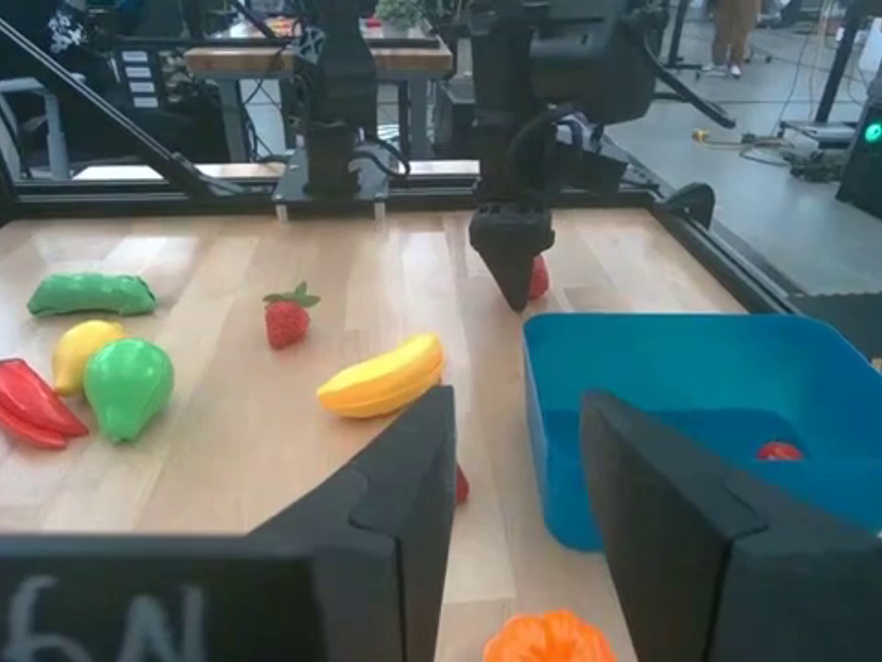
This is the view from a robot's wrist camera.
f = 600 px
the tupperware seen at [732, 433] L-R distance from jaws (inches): 6.4 right
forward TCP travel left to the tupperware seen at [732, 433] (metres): 0.228
